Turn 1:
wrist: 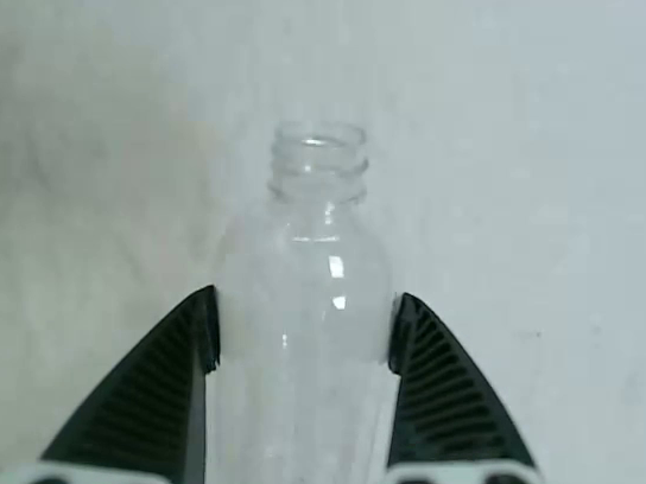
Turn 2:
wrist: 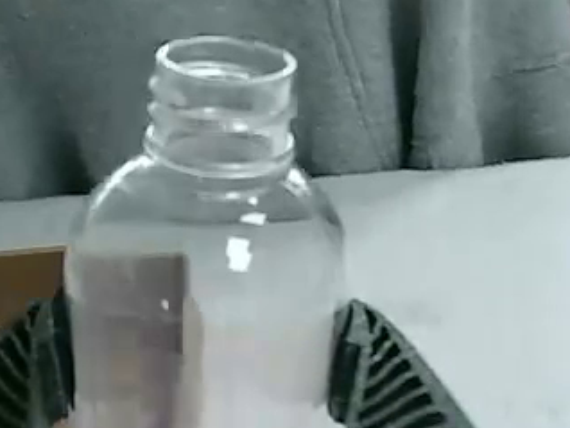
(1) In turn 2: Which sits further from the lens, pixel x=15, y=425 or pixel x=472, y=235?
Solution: Pixel x=472, y=235, I'd say.
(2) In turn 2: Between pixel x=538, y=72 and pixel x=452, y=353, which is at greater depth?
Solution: Pixel x=538, y=72 is further.
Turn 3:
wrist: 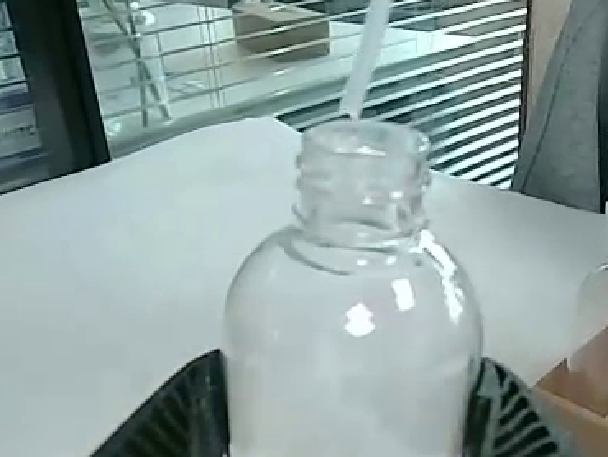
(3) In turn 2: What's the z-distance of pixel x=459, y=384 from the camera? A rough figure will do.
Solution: Maybe 0.40 metres.
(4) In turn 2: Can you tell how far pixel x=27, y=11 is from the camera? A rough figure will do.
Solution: 0.44 metres, roughly.
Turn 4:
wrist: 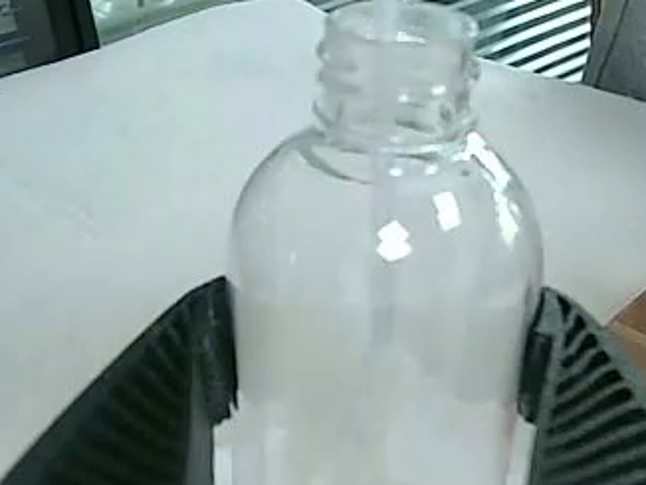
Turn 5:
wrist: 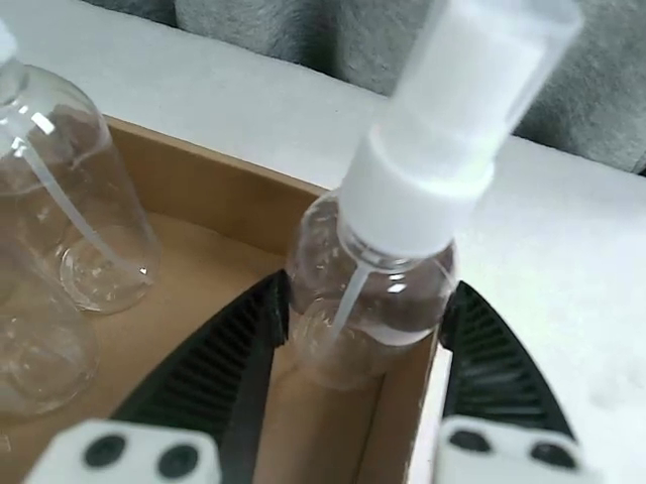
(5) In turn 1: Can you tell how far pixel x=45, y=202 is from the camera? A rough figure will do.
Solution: I'd say 0.22 metres.
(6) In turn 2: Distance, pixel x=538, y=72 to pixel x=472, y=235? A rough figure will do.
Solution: Roughly 0.12 metres in a straight line.
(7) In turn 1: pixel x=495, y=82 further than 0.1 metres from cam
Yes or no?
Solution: Yes.
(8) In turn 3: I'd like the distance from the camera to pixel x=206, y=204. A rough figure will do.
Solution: Pixel x=206, y=204 sits about 0.67 metres away.
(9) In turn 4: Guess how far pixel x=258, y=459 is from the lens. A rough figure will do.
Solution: I'd say 0.14 metres.
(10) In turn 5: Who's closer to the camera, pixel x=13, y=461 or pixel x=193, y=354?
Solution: pixel x=193, y=354
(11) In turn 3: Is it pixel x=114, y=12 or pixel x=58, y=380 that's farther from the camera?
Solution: Pixel x=114, y=12 lies farther out.
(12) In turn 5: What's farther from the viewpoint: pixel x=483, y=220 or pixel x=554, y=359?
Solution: Pixel x=483, y=220 is the more distant one.
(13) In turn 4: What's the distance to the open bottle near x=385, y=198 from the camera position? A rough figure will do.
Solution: 0.11 metres or so.
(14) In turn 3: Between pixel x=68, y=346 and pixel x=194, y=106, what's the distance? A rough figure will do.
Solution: I'd say 0.61 metres.
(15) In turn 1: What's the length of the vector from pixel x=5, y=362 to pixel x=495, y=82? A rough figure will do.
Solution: That's roughly 0.24 metres.
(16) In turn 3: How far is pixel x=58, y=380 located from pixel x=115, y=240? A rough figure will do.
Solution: Around 0.20 metres, point to point.
